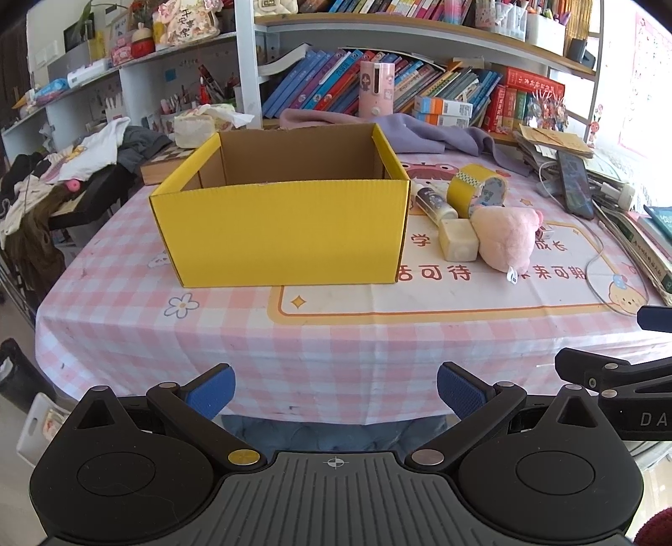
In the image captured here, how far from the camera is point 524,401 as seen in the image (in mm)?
80

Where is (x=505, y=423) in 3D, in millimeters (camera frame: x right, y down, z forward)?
(47, 38, 73)

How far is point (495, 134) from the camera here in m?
0.71

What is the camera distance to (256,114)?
0.66m

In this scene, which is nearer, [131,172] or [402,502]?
[402,502]

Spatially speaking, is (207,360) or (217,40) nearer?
(207,360)

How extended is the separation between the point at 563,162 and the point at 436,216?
0.40 metres

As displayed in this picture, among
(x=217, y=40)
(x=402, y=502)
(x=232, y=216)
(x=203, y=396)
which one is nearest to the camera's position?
(x=402, y=502)

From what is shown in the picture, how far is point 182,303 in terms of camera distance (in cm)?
30.7

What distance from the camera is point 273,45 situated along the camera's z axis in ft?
2.41

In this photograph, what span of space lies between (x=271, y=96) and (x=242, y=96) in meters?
0.08

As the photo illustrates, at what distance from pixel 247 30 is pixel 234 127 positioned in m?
0.27

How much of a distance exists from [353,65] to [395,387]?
0.74 meters

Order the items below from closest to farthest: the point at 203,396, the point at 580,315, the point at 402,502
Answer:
1. the point at 402,502
2. the point at 203,396
3. the point at 580,315

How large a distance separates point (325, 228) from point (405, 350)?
0.13 metres

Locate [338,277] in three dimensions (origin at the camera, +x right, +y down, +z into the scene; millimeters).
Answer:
(1, -12, 319)

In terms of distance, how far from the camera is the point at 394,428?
0.86 m

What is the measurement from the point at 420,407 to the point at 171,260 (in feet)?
1.09

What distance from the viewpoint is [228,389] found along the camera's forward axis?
125 mm

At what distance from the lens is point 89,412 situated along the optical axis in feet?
0.22

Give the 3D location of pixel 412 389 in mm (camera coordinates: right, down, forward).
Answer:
(82, 109, 325)

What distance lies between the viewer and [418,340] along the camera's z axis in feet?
0.90
